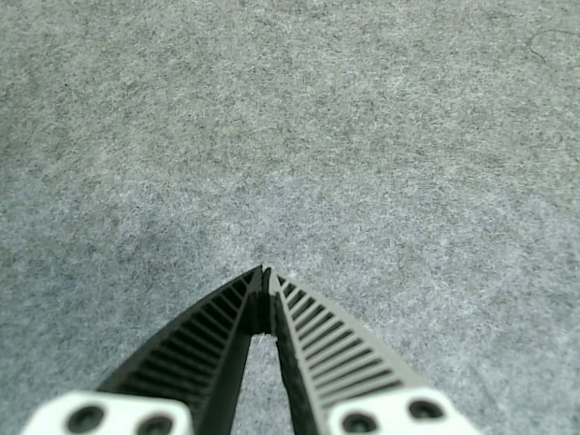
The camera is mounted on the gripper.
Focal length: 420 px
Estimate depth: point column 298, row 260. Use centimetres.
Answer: The range from the camera to point column 298, row 260 is 19.2 centimetres.
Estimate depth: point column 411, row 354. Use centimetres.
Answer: The range from the camera to point column 411, row 354 is 17.9 centimetres.
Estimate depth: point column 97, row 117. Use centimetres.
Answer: The range from the camera to point column 97, row 117 is 20.8 centimetres.
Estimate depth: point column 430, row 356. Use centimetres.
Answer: The range from the camera to point column 430, row 356 is 17.9 centimetres.
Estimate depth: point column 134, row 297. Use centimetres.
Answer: The range from the camera to point column 134, row 297 is 18.4 centimetres.
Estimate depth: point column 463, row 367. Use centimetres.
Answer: The range from the camera to point column 463, row 367 is 17.9 centimetres.
